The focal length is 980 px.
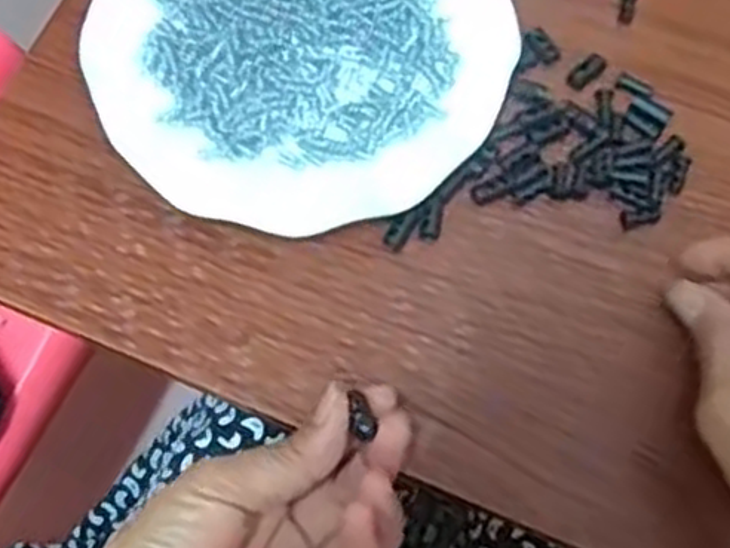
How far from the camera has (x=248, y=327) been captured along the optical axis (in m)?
0.413

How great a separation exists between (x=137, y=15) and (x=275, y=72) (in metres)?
0.069

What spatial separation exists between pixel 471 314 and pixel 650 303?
0.244ft

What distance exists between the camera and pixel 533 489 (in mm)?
402

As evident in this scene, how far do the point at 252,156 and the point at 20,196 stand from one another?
106 mm

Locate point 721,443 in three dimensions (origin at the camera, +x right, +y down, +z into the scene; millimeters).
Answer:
(120, 56, 343)

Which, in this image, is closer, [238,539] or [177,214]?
[238,539]

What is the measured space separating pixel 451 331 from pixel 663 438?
94mm

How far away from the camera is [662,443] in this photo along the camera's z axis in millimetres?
405

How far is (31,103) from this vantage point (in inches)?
17.37

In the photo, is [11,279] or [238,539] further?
[11,279]

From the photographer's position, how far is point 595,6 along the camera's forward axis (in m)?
0.468

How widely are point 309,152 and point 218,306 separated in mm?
78

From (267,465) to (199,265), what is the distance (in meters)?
0.113

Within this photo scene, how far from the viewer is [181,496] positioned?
0.331 meters

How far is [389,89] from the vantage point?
439 millimetres

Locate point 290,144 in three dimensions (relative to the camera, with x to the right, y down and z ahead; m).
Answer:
(-0.034, -0.058, 0.429)

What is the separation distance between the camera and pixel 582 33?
0.459 meters

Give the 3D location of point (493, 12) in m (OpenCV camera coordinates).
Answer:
(0.058, -0.120, 0.441)

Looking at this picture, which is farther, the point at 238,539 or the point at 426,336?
the point at 426,336

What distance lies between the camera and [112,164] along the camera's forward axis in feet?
1.429
